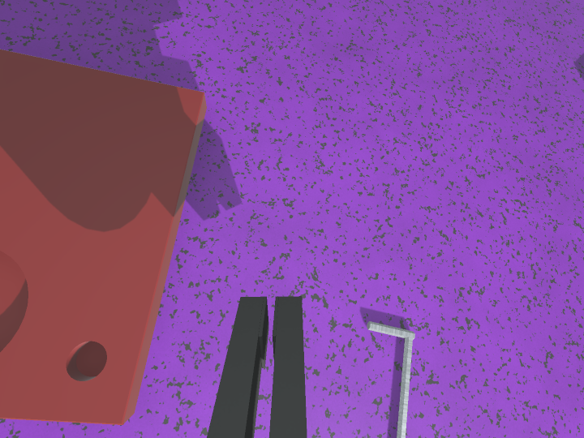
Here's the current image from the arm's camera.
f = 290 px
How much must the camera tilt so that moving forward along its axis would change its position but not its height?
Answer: Roughly 70 degrees
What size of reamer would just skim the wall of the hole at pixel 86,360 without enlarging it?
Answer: Roughly 0.015 m
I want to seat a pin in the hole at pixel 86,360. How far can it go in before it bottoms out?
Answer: Roughly 0.008 m
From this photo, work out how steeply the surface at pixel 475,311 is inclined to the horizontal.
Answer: Roughly 0 degrees
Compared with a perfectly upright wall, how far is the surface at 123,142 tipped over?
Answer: Roughly 90 degrees
